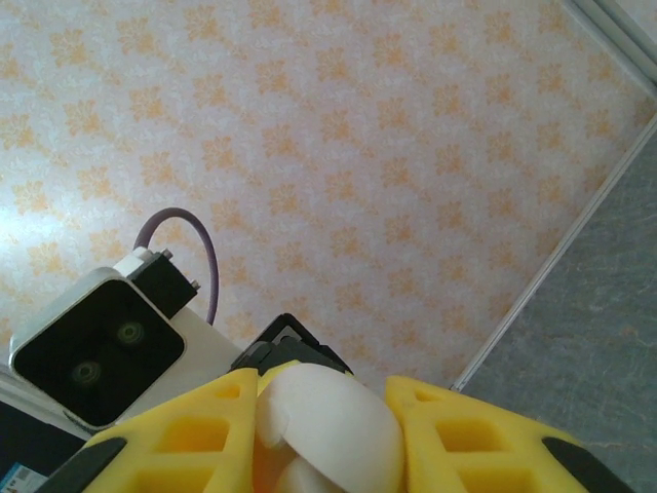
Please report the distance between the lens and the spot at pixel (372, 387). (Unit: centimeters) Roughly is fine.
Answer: 73 cm
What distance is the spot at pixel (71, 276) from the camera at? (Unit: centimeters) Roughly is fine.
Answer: 62 cm
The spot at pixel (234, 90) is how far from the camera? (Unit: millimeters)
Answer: 608 mm
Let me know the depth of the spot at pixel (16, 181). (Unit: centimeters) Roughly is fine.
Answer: 59 cm
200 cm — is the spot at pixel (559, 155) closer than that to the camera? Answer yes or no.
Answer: yes
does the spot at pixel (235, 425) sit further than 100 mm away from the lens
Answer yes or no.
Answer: no
